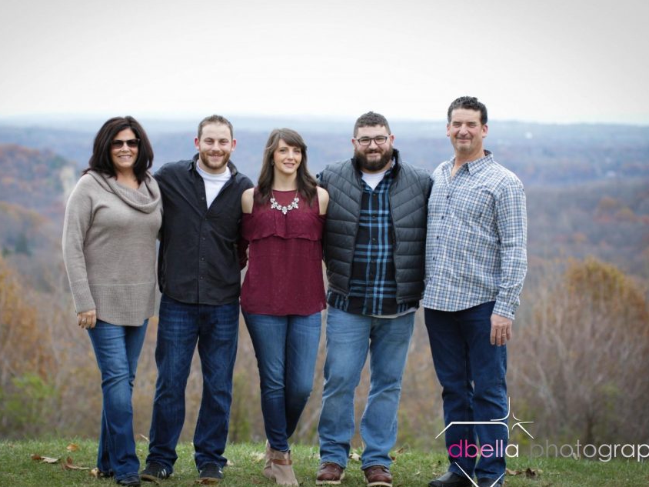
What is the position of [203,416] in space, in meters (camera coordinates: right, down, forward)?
(-0.83, 1.19, 5.61)

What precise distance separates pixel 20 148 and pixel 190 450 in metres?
43.3

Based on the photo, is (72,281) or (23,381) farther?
(23,381)

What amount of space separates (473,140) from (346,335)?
1.55 m

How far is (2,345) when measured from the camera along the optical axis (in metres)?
29.6

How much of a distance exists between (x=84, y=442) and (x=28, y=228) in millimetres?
34122

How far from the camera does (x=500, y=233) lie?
5.31 meters

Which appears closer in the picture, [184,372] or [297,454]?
[184,372]

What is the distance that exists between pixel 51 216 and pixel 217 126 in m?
38.0

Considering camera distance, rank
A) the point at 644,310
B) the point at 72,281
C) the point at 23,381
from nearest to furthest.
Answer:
1. the point at 72,281
2. the point at 23,381
3. the point at 644,310

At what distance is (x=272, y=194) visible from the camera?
5.45 meters

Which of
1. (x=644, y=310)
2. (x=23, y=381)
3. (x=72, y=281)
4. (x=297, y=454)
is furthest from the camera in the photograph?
(x=644, y=310)

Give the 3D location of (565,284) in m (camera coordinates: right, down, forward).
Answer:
(9.35, 1.58, 32.06)

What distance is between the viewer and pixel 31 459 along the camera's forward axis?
597 centimetres

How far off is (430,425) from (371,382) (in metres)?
21.2

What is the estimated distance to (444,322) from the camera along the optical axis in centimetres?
549

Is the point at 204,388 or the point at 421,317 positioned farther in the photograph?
the point at 421,317

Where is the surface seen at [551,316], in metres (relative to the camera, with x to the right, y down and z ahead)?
(8.35, 2.69, 30.36)

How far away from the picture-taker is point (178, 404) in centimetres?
555

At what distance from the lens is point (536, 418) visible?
2845 cm

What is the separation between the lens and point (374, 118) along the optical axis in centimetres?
557

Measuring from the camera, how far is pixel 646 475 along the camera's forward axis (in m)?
6.18

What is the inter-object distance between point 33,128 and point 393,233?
47.6 metres
